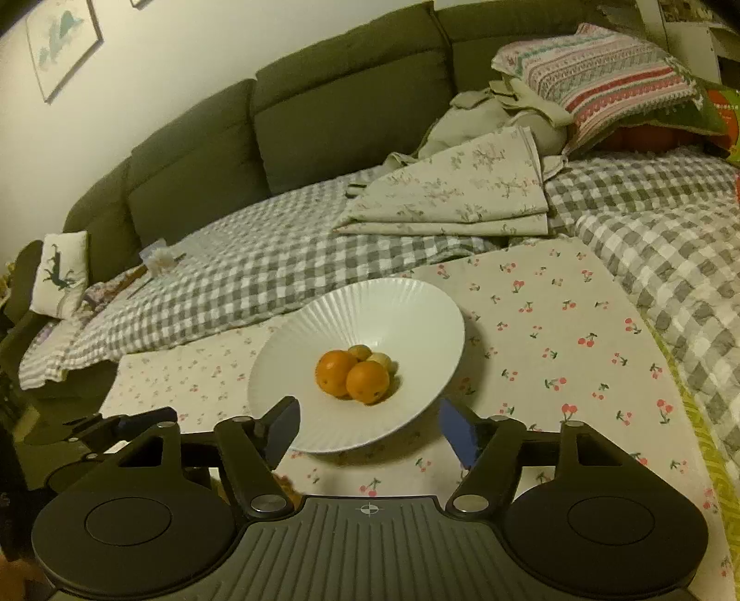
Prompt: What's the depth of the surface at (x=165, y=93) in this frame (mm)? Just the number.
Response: 940

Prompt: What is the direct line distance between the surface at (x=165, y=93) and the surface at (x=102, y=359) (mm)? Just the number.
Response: 1038

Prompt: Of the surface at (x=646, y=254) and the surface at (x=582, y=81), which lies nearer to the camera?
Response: surface at (x=646, y=254)

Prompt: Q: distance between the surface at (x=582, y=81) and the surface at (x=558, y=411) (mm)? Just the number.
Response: 519

